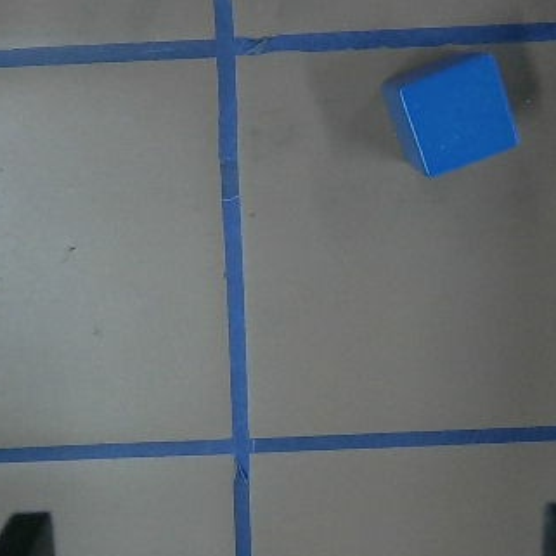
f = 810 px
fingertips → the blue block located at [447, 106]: 11 inches
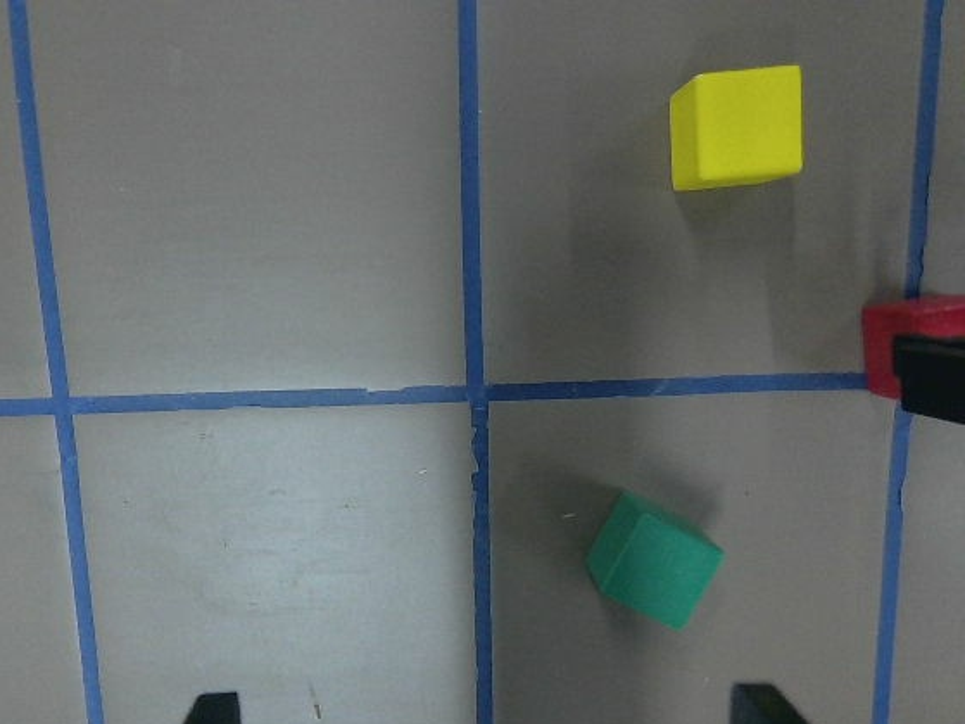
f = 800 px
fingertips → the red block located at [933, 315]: 14 inches
